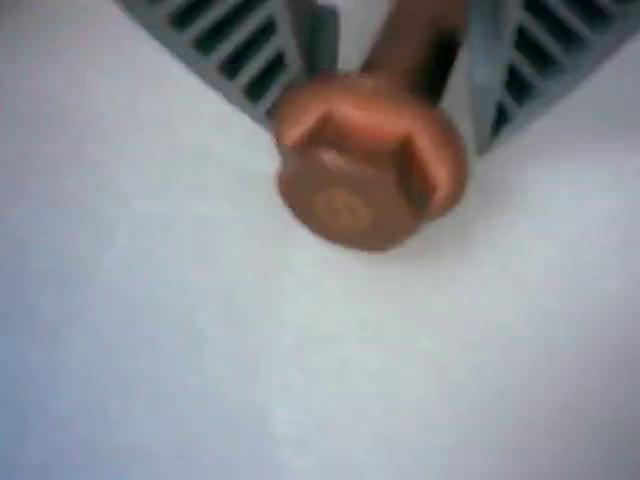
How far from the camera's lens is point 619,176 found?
0.11 m

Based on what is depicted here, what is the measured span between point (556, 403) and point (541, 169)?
83 mm

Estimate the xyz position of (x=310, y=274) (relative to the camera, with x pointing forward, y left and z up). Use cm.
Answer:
(12.3, 0.0, -1.1)

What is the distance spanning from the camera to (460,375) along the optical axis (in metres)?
0.14

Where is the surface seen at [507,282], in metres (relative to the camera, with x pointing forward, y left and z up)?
(0.127, -0.055, -0.013)

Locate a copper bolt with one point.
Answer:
(371, 165)

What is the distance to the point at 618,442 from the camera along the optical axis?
0.16 metres

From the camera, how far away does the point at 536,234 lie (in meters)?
0.12

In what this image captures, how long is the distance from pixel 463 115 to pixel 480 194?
2.1 cm

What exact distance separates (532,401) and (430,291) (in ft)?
0.19

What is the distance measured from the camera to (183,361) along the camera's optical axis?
0.439ft

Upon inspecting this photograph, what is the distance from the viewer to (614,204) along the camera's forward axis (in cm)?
11.7

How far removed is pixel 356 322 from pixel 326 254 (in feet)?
0.08

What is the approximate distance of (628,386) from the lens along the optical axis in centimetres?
14.7

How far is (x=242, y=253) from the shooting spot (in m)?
0.12
